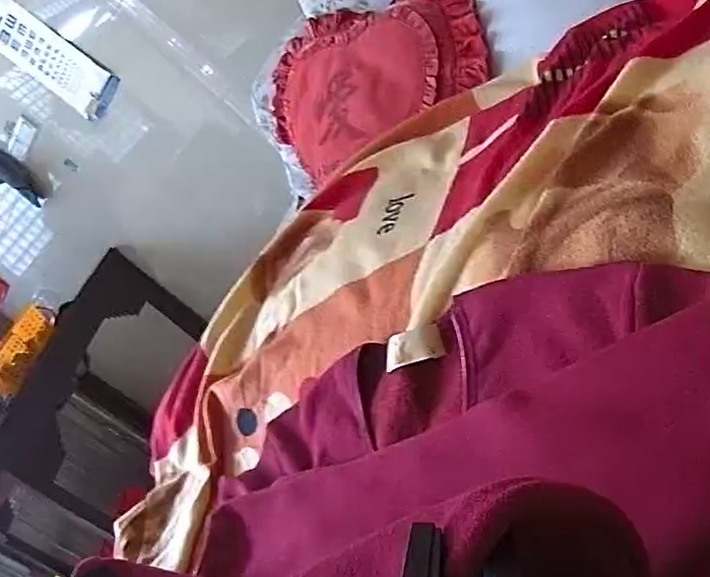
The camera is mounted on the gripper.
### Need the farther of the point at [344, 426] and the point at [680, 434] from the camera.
point at [344, 426]

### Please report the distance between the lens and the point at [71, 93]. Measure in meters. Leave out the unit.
1.579

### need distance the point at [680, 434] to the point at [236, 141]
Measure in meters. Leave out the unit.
1.544

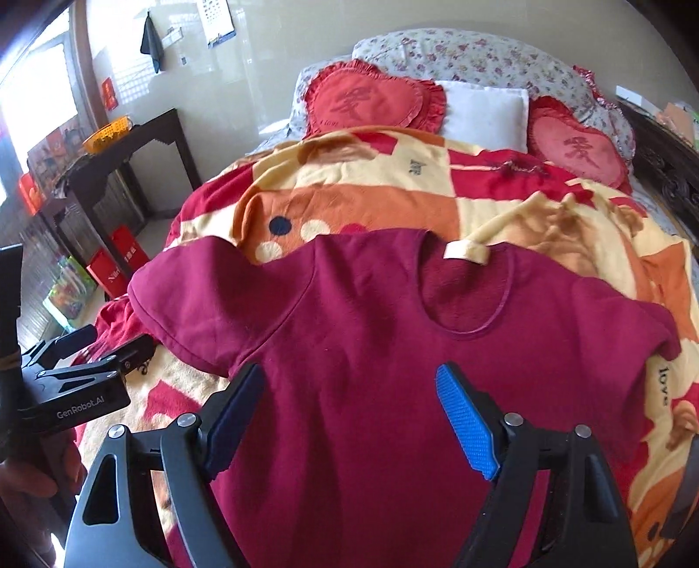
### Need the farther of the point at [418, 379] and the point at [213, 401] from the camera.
point at [418, 379]

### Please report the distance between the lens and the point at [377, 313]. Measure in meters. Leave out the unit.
0.247

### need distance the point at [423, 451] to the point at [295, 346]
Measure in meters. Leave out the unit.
0.139

